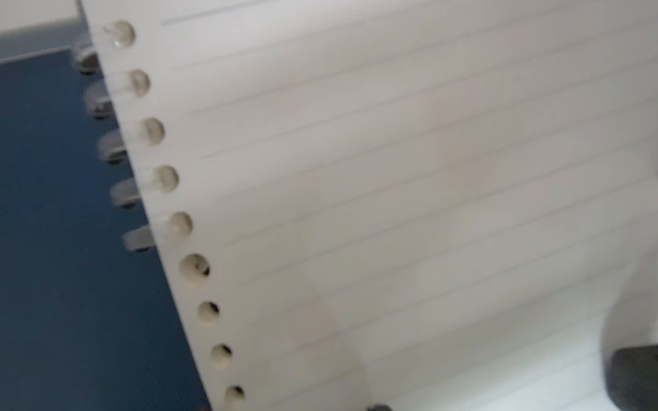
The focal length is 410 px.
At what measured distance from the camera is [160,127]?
0.086m

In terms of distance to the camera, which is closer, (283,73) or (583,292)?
(283,73)

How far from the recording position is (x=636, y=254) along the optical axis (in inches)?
4.62

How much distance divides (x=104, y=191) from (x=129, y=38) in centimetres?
3.2

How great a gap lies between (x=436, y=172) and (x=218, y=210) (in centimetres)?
5.3

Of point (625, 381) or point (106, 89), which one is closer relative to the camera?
point (106, 89)

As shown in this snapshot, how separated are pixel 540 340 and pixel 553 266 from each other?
0.018 meters

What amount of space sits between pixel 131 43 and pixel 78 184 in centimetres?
3.2

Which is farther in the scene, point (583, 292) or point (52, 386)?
point (583, 292)

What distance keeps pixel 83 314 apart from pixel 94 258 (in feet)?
0.040

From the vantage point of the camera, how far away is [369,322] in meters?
0.100

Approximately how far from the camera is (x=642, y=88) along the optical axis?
11.7cm

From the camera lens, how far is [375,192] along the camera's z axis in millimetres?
99

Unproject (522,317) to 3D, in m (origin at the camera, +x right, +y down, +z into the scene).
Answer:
(0.048, 0.026, 0.110)

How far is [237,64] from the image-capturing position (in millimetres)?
90

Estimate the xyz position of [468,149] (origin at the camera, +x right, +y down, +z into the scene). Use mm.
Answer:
(33, -13, 105)

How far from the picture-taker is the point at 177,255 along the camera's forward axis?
8.8 centimetres

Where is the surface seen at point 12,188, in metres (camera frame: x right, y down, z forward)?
(-0.070, -0.004, 0.085)

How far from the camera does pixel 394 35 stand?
9.9 cm

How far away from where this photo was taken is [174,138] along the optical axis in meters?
0.087

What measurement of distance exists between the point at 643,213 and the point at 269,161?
0.327 feet
